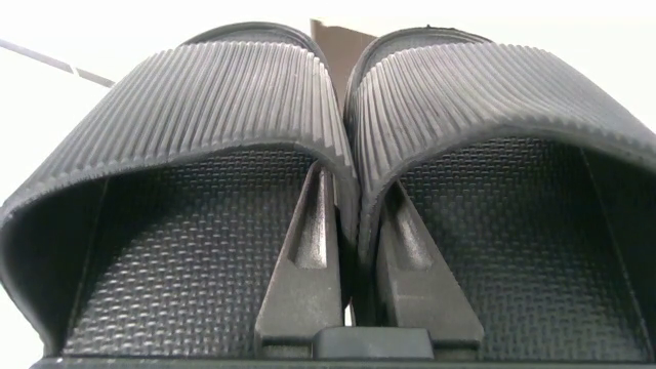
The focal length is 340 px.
> What's the distance to the surface at (646,33) from the camera position?
(A) 54 in (B) 33 in (C) 13 in (D) 20 in
(C) 13 in
